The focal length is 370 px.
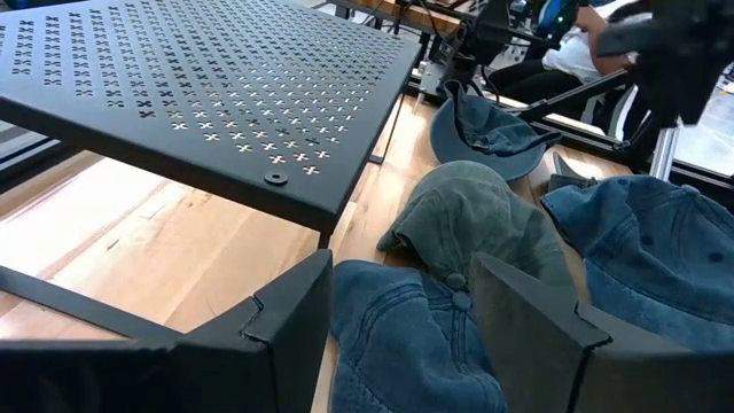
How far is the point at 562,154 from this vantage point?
2.251 ft

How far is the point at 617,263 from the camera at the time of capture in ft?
1.224

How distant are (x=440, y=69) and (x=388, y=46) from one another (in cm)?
43.4

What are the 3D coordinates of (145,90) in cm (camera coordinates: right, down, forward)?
(-11.1, -5.9, 18.3)

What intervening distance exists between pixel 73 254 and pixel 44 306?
48 mm

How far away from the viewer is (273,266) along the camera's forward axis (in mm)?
316

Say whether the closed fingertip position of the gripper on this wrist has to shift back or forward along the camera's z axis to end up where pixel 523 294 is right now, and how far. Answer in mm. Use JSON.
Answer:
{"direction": "back", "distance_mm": 32}

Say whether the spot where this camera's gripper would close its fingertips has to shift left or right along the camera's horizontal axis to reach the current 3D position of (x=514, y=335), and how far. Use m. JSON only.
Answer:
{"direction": "right", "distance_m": 0.021}

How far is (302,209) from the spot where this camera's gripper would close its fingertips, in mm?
55

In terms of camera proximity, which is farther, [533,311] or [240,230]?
[240,230]

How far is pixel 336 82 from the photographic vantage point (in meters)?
0.254

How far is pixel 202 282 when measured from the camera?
0.287 meters

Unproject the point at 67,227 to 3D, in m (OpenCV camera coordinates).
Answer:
(-0.243, 0.015, 0.295)

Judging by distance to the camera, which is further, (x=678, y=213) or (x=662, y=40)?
(x=678, y=213)

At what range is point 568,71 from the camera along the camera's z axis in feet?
6.718

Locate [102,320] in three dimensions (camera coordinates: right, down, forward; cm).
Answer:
(-17.7, 7.4, 24.4)

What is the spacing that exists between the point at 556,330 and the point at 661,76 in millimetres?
433

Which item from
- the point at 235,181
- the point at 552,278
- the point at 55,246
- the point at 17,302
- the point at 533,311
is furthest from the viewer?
the point at 552,278

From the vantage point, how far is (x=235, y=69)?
9.03 inches

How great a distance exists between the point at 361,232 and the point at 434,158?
0.214 metres

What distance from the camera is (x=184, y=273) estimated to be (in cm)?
28.9

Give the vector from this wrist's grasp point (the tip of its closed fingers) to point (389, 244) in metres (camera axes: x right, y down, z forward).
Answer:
(0.009, 0.015, 0.245)

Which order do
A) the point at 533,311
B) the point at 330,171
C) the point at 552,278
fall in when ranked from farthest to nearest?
1. the point at 552,278
2. the point at 330,171
3. the point at 533,311

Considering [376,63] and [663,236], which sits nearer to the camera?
[376,63]

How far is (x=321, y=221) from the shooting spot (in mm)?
146

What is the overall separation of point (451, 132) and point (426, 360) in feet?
1.386

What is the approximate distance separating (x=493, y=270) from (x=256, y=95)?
171 millimetres
